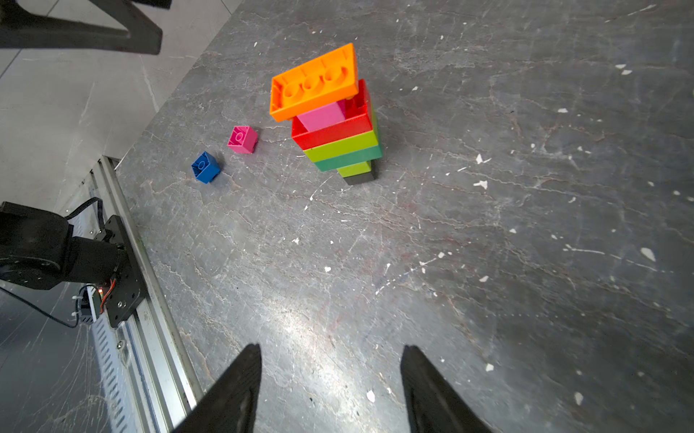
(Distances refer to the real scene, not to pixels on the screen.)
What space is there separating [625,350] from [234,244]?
0.372m

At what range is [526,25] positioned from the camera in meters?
0.253

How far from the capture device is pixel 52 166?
1.714 feet

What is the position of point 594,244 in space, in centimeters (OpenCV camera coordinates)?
(19.6, 1.9, 18.4)

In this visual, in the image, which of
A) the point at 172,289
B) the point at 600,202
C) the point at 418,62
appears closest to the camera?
the point at 600,202

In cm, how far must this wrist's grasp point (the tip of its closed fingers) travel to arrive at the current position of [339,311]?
15.5

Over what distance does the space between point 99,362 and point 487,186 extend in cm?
55.7

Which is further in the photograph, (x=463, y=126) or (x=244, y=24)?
(x=244, y=24)

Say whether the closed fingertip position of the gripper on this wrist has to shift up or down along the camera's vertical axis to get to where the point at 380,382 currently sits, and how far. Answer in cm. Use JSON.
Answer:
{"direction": "down", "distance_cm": 8.5}

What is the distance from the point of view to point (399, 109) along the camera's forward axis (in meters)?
0.286

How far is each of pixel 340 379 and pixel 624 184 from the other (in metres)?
0.275

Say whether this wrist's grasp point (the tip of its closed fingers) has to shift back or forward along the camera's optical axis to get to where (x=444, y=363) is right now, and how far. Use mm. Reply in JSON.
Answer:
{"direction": "forward", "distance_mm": 104}

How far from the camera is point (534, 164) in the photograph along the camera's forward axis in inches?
8.43

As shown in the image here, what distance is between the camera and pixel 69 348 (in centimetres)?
40.1

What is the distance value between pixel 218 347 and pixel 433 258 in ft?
0.859

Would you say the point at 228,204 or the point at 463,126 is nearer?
the point at 463,126

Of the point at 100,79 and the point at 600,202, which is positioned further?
the point at 100,79

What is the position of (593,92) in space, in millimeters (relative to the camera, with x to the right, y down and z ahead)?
(226, -102, 213)

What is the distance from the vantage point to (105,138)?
1.828ft

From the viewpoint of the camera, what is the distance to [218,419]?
0.062 metres

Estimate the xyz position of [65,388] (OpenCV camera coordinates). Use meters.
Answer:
(-0.416, 0.248, 0.376)

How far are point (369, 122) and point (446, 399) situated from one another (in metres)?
0.166

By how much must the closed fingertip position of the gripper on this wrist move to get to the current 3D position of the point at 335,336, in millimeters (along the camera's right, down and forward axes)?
(0, 59, 144)

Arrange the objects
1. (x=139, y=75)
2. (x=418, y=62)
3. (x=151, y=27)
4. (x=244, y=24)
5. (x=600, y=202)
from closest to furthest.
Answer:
(x=151, y=27) < (x=600, y=202) < (x=418, y=62) < (x=244, y=24) < (x=139, y=75)

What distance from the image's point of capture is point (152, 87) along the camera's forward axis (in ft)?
1.863

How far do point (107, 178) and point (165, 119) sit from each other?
178 mm

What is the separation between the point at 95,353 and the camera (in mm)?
370
